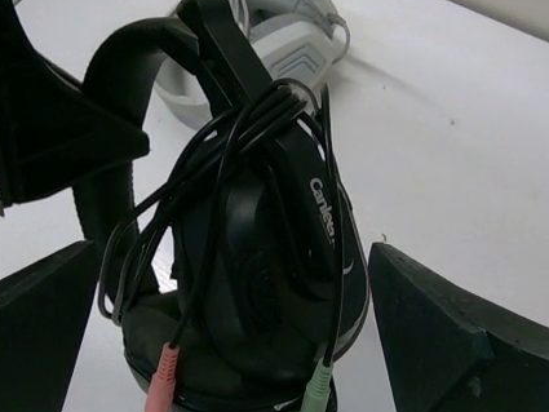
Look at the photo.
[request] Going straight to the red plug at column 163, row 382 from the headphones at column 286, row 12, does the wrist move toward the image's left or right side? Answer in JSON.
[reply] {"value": "left"}
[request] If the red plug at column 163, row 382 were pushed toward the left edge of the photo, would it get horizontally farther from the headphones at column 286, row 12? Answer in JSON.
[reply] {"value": "yes"}
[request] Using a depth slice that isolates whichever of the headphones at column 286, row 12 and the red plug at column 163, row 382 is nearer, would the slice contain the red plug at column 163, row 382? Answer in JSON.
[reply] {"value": "yes"}
